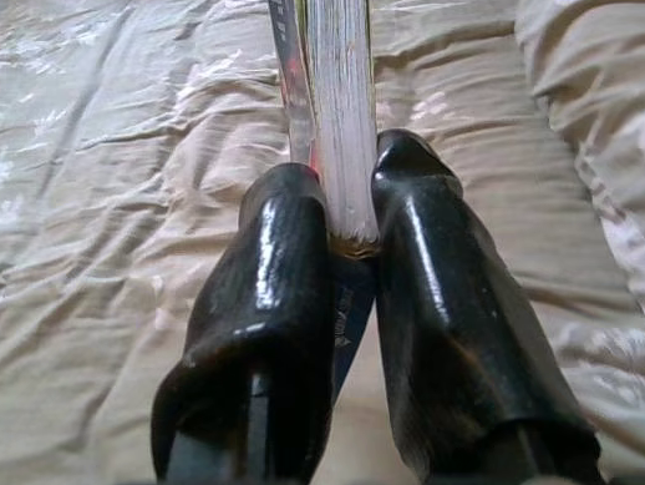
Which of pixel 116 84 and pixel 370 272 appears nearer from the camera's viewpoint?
pixel 370 272

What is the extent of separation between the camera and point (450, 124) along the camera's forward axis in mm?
538

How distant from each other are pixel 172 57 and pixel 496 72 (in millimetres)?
466

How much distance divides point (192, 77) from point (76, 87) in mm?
189

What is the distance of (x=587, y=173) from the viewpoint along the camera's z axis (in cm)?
40.8

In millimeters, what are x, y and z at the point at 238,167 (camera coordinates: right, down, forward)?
(-93, -82, 550)

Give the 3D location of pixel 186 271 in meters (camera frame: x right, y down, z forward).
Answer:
(-0.126, 0.027, 0.462)

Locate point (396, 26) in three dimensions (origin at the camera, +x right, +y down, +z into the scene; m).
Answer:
(0.101, -0.294, 0.678)

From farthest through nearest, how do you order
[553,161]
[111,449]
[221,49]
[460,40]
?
[221,49] → [460,40] → [553,161] → [111,449]

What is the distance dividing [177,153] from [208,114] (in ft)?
0.249

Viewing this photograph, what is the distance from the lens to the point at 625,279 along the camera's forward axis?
35.0 centimetres

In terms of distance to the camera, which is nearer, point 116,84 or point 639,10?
point 639,10

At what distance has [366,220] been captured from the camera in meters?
0.083

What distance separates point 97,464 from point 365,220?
36.6cm

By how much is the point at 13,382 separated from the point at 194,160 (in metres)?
0.284

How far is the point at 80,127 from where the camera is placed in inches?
26.39

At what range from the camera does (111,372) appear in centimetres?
41.0

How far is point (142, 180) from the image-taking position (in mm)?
571

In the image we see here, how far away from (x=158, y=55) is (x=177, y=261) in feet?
1.409

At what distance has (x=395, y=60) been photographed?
24.79 inches

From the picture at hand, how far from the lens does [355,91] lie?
86mm

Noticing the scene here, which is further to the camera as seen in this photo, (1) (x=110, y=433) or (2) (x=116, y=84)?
(2) (x=116, y=84)

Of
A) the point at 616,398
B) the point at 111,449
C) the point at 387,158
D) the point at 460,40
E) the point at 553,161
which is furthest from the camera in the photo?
the point at 460,40
